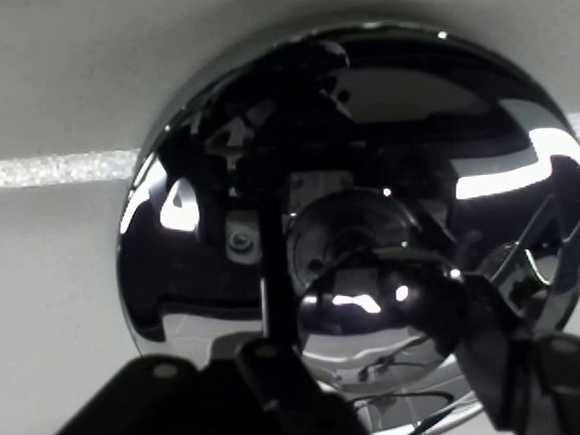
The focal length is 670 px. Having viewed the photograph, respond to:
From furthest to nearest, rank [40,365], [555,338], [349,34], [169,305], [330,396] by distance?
[40,365] → [169,305] → [349,34] → [555,338] → [330,396]

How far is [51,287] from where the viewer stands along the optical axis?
195mm

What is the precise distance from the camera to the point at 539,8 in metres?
0.175

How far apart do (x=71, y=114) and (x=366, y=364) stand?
0.329 ft

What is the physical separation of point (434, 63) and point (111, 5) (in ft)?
0.261

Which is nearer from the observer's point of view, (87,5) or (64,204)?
(87,5)

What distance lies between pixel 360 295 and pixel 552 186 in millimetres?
58

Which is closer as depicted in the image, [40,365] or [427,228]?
[427,228]

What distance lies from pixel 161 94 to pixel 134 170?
0.022 meters

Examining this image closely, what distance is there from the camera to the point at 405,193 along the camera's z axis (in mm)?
173

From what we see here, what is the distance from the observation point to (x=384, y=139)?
0.168 meters

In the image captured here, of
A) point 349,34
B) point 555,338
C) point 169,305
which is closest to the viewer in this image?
point 555,338

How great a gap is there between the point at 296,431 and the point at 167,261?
9.3cm

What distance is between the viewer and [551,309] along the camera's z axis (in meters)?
0.189

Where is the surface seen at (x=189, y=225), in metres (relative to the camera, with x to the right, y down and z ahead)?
(-0.026, 0.002, 0.174)

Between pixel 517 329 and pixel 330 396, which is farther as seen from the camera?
pixel 517 329

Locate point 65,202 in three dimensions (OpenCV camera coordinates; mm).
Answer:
(-63, -4, 184)

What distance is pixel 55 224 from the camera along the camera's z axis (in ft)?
0.612

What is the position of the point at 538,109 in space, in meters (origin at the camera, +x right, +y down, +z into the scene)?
(0.061, -0.026, 0.169)

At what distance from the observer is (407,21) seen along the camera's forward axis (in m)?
0.171

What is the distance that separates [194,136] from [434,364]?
3.32 inches

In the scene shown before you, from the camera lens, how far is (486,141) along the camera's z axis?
0.558ft

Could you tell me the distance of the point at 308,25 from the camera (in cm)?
17.1
